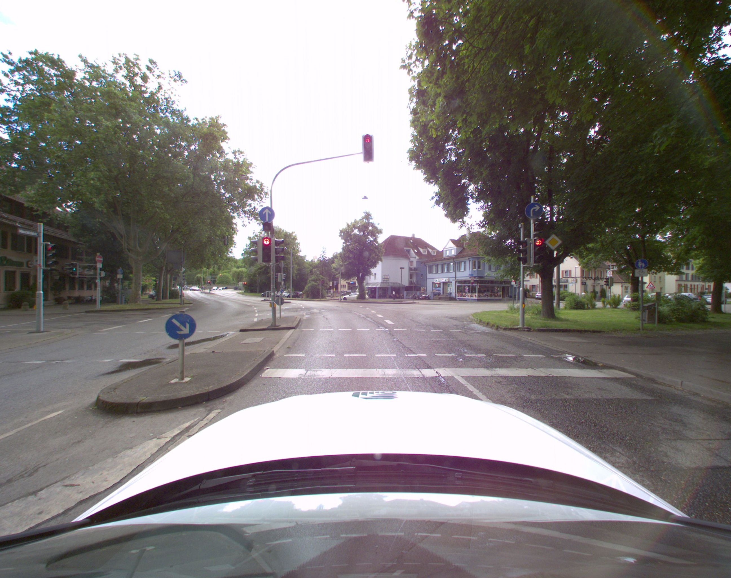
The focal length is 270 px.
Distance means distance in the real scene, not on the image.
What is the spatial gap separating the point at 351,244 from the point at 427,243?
3635 cm

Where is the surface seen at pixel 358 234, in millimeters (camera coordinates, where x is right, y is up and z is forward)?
(-1648, 7041, 36583)

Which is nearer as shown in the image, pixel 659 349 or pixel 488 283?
pixel 659 349

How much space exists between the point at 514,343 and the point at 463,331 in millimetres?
2435

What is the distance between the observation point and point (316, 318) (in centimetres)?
1464

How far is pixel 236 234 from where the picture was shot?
36.6 m

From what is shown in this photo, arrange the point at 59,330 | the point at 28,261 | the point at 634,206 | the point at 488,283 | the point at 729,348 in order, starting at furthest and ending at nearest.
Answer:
the point at 488,283 → the point at 28,261 → the point at 59,330 → the point at 634,206 → the point at 729,348

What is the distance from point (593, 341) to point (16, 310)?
113 ft

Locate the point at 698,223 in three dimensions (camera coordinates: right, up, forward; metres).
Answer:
(16.76, 3.23, 13.99)

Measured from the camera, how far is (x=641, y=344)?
8084 millimetres

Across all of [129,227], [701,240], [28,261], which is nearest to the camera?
[701,240]

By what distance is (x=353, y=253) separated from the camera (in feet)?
120

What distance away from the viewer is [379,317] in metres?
15.1

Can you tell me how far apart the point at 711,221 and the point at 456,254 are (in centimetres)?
3423

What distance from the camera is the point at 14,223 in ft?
70.4

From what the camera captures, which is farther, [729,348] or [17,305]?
[17,305]

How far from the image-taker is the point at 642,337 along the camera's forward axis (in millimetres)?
9414

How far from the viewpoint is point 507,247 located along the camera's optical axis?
47.4 ft

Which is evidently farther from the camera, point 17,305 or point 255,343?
point 17,305

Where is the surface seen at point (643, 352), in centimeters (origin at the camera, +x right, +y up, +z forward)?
(674, -158, 676)

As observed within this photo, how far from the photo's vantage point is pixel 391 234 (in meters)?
64.2

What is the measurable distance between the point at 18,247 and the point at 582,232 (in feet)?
127

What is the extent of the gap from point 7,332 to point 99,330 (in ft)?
10.3
